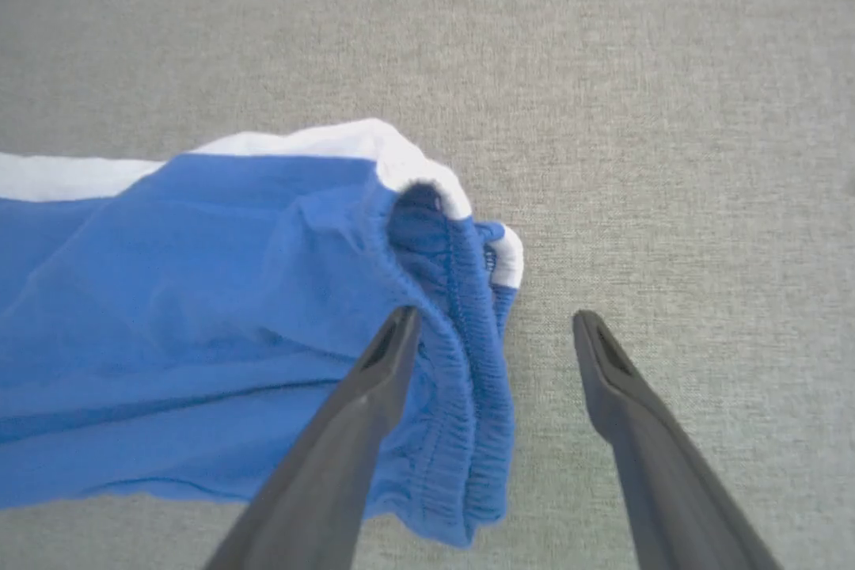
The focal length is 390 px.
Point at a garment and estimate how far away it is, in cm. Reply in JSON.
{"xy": [193, 279], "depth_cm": 13.0}
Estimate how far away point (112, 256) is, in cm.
13.2
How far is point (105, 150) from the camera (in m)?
0.173
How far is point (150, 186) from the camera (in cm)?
13.4
